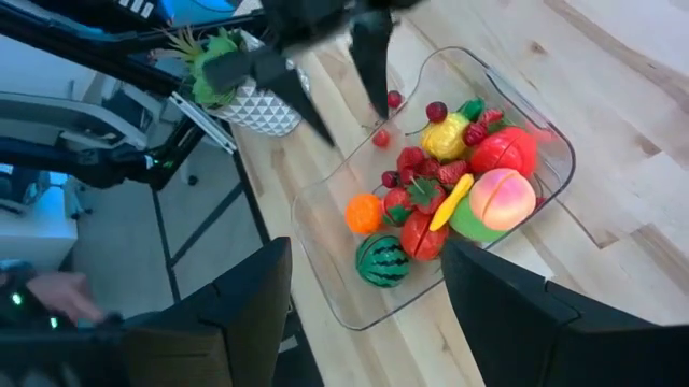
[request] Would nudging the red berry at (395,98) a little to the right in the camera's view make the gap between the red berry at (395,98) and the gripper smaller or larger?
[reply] larger
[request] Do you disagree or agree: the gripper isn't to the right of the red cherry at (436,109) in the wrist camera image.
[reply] agree
